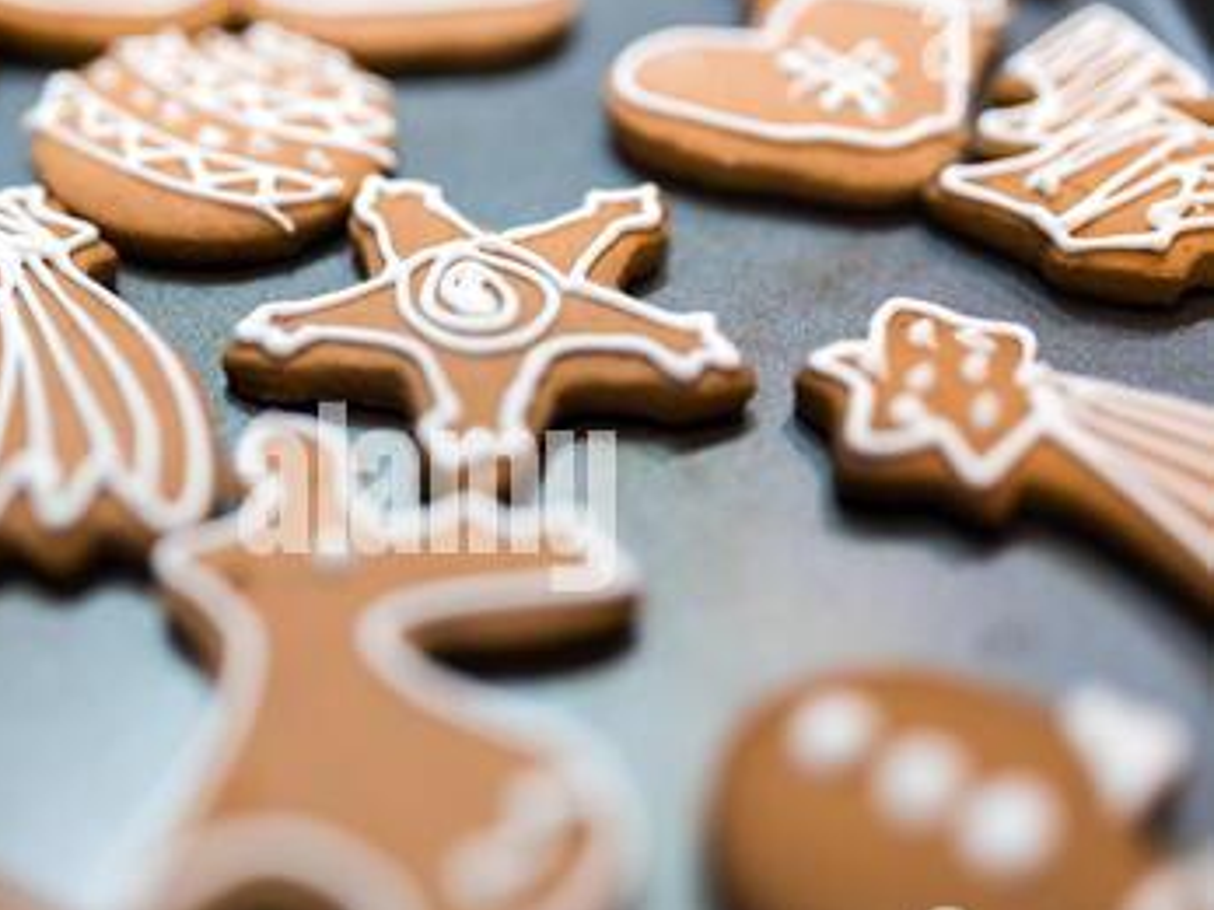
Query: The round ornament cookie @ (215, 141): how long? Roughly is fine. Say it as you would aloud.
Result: five centimetres
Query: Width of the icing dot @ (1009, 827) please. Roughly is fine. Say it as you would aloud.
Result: one centimetre
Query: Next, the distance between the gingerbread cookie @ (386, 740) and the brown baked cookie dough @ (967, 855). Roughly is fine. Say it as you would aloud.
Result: six centimetres
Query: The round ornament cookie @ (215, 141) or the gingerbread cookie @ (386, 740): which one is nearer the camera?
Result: the gingerbread cookie
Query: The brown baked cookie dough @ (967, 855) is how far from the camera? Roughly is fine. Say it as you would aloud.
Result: twenty-three centimetres
